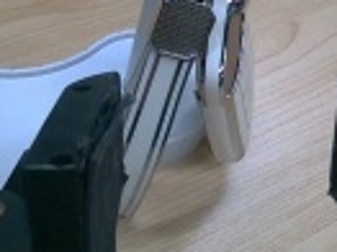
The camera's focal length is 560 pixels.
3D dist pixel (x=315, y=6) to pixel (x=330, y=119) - 0.07 meters
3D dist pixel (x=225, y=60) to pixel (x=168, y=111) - 0.03 meters
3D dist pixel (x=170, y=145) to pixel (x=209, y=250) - 0.04 meters
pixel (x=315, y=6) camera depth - 0.29 meters
